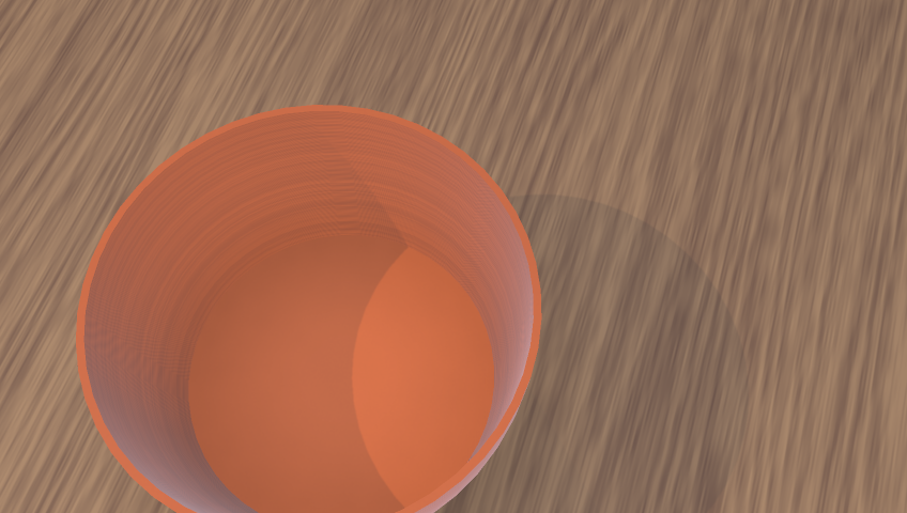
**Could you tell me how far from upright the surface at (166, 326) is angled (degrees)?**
8°

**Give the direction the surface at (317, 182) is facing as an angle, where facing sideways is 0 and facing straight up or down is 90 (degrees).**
6°

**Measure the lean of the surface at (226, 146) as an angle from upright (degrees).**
1°

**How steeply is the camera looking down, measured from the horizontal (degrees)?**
67°

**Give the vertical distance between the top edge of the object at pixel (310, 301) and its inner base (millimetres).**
71 mm

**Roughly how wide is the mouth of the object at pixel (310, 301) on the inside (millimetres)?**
117 mm

